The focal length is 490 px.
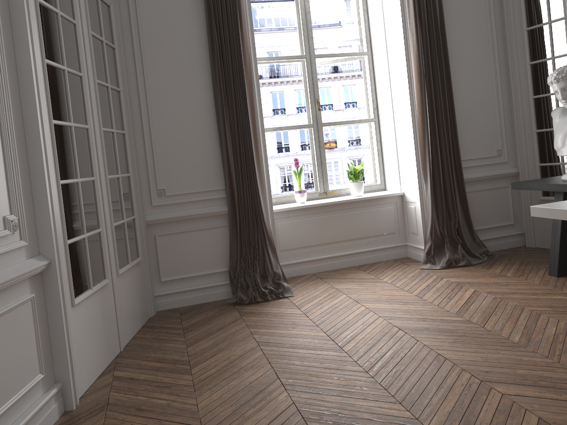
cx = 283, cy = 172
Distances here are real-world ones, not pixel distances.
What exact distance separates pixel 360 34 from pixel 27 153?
158 inches

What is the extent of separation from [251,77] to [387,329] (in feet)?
7.66

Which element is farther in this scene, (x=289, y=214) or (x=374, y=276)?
(x=289, y=214)

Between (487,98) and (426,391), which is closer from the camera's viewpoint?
(426,391)

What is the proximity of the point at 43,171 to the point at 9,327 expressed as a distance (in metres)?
0.76

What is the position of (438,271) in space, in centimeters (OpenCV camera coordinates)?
(141, 90, 444)

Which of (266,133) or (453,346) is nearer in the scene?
(453,346)

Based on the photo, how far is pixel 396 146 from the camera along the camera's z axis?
202 inches

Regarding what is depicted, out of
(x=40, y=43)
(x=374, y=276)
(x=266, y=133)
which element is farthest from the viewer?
(x=266, y=133)

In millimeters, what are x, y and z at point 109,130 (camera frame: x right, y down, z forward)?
(-1238, -298, 3479)

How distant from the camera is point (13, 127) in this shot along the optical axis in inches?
92.3

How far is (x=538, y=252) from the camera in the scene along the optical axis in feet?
15.6

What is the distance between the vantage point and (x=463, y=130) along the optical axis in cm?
494

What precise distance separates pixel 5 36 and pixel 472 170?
4.21m

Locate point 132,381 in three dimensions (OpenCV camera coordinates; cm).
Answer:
(-86, 119, 278)

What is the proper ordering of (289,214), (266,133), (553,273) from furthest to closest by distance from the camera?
1. (266,133)
2. (289,214)
3. (553,273)

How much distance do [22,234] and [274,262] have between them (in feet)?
7.62

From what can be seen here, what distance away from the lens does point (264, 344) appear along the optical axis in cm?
313

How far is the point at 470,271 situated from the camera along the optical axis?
170 inches

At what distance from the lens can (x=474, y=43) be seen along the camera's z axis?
497 cm

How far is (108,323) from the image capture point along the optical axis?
3.13 m

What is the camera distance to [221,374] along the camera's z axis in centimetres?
275

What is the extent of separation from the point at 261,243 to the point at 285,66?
14.9 ft
